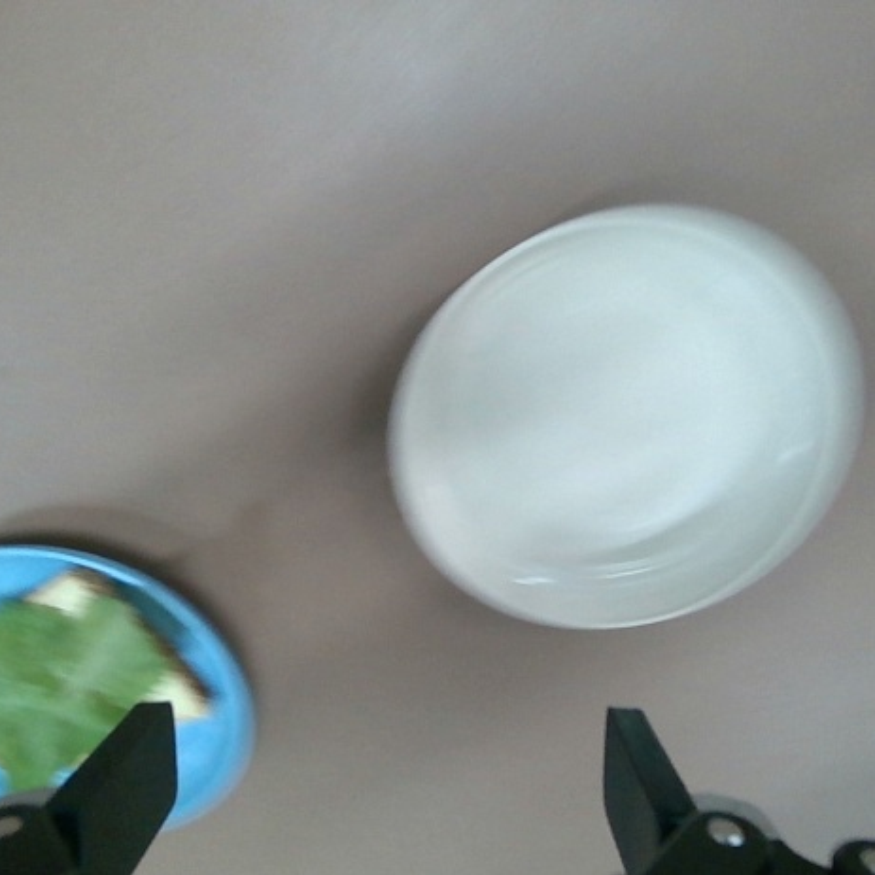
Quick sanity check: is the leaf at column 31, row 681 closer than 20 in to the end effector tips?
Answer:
yes
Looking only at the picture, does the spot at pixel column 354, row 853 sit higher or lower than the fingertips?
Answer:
lower
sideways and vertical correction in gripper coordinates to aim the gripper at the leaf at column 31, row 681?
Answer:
left 7.9 in, down 3.2 in
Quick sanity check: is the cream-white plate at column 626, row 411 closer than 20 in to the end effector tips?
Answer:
yes
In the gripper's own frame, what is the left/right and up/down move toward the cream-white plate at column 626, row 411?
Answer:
right 3.8 in, up 2.4 in
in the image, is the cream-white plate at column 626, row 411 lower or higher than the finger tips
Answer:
higher
